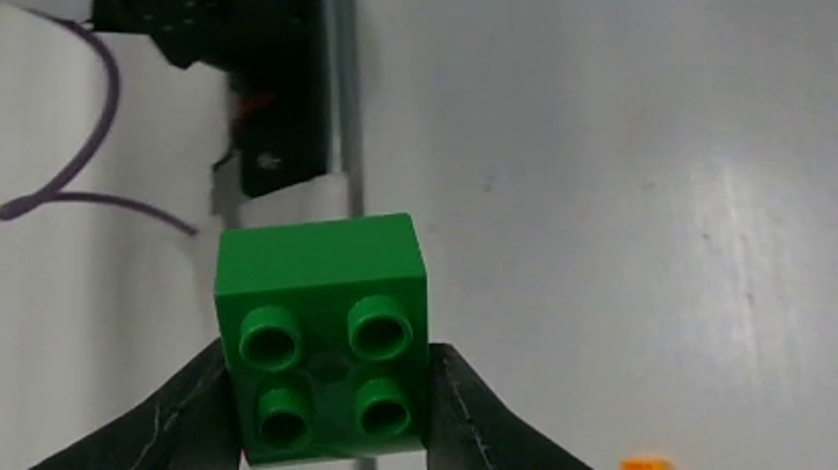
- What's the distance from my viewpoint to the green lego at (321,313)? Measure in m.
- It's about 0.119 m away.
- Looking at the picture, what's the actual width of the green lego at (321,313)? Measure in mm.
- I'd estimate 30 mm.
